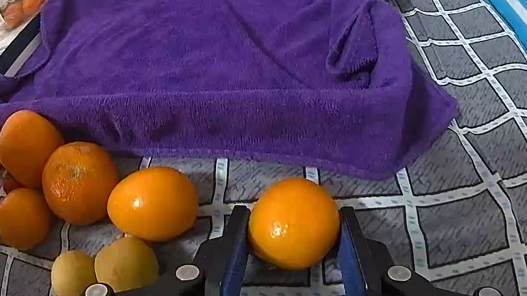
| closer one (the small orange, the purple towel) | The small orange. |
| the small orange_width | 31 millimetres. |
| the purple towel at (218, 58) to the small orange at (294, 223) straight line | 129 millimetres. |
